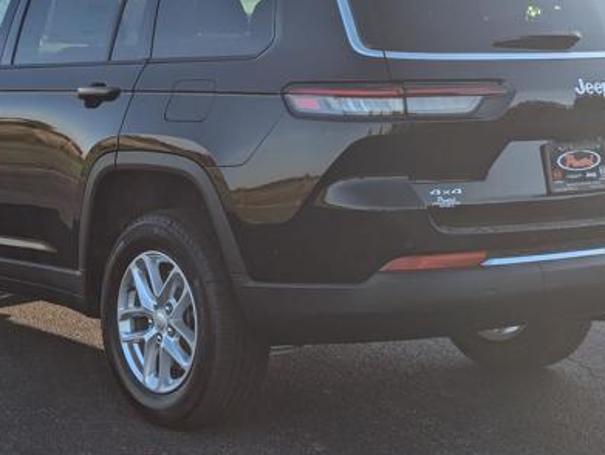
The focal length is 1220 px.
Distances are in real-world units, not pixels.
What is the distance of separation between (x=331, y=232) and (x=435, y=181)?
376 millimetres

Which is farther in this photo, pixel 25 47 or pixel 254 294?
pixel 25 47

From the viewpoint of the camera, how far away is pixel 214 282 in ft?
14.3

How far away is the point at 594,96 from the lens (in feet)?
13.9

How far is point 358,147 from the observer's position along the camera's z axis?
3923mm

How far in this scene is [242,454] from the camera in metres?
4.41

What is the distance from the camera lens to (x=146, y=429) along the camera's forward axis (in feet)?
15.3

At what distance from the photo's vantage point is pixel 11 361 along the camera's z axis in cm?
557

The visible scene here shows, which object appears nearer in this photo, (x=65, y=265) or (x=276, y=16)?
(x=276, y=16)

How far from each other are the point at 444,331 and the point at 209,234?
92 centimetres

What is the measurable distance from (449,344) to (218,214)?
2137 millimetres

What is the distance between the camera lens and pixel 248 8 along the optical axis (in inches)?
175

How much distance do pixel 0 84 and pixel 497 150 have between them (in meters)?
2.36

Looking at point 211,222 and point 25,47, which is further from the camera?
point 25,47

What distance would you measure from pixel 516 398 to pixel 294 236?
1547mm

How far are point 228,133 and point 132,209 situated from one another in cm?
79

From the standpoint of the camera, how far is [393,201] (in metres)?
3.93

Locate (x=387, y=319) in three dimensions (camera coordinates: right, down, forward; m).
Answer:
(0.28, 0.30, 4.05)

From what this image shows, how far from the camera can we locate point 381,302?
4014 mm

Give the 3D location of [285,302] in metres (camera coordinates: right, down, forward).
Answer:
(-0.06, 0.25, 4.15)

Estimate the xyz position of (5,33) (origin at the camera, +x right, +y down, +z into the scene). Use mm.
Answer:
(-1351, -882, 5439)
